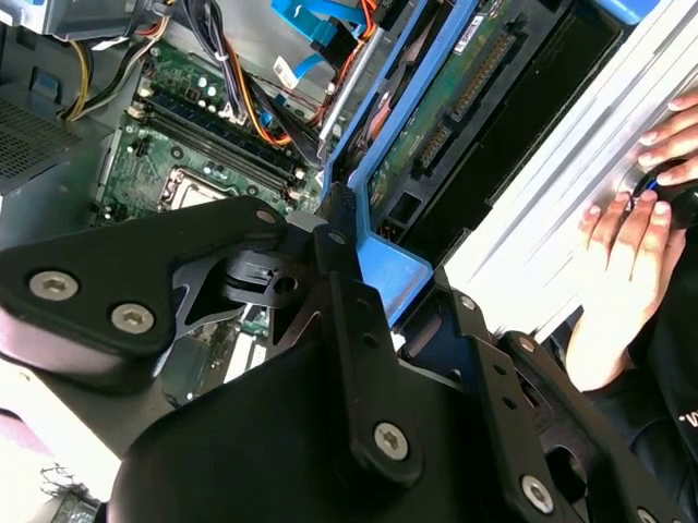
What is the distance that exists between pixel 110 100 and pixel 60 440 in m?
0.39

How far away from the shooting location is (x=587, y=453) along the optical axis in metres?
0.10

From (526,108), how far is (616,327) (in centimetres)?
45.6

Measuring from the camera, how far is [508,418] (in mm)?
82

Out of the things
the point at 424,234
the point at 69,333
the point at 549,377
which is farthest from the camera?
the point at 424,234

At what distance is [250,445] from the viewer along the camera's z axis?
0.204 ft

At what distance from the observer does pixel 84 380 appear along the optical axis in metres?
0.07

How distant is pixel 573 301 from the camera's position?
50.4 cm

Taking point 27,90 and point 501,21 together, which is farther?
point 27,90

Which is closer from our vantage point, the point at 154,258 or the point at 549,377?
the point at 154,258

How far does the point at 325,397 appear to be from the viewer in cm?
7.5

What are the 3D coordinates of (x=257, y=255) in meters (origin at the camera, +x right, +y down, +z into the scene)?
(-0.022, -0.001, 0.107)

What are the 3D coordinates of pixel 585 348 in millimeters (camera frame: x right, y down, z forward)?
(318, 121, 575)

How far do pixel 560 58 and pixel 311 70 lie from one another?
27.2 cm

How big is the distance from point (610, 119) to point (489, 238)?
0.15 meters

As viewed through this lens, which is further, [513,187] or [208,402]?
[513,187]

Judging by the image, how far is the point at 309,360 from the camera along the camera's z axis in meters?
0.08

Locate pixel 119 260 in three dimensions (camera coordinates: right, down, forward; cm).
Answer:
(-4.2, 0.1, 7.8)

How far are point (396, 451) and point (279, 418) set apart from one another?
0.02 metres

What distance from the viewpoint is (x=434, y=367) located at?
4.55 inches

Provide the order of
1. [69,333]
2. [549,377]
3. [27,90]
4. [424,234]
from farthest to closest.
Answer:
[27,90] → [424,234] → [549,377] → [69,333]

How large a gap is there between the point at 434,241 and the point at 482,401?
0.07 metres

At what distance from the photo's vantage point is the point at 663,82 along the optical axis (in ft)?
1.25
